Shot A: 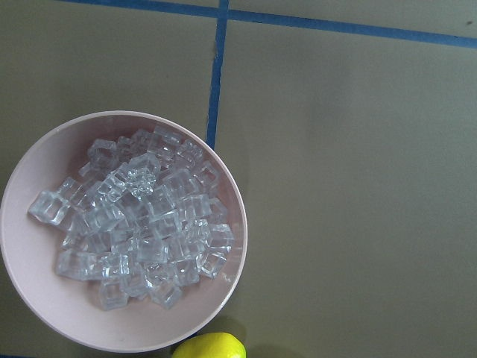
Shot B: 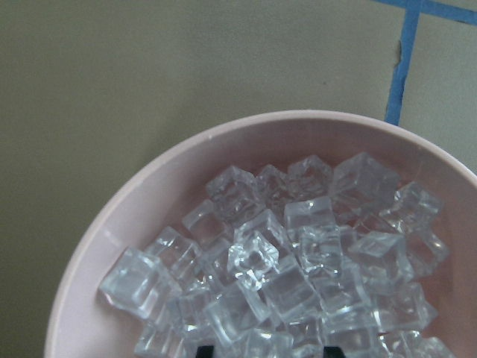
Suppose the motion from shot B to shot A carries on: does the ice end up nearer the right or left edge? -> left
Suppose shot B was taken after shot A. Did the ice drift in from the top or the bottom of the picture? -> the bottom
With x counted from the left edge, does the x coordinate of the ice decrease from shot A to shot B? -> no
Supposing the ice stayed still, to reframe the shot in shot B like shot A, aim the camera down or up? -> up
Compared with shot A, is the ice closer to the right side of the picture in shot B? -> yes
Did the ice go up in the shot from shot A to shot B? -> yes
